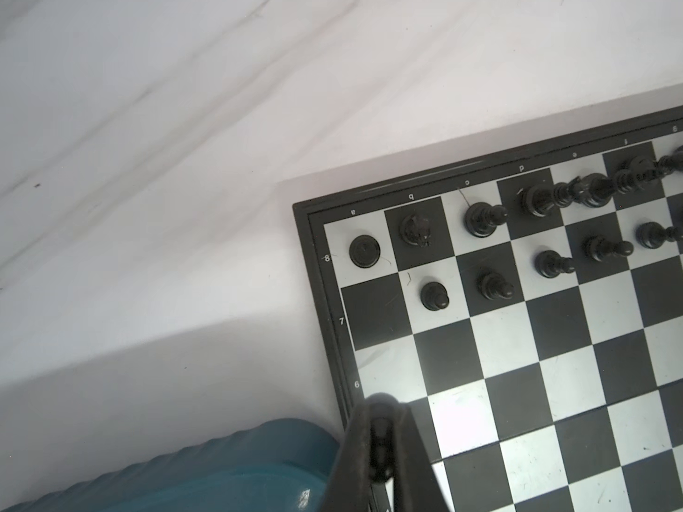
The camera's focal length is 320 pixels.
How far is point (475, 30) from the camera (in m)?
0.216
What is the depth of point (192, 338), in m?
0.197
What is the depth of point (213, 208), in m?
0.200
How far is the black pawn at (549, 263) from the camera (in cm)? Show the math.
Actual span ≈ 2.0 cm
Edge pixels: (535, 267), (571, 258)
Span in pixels = √((571 − 535)² + (267 − 258)²) = 37 px
Distance from the camera = focal length × actual span / span in pixels = 320 × 2.0 / 37 = 17.3 cm
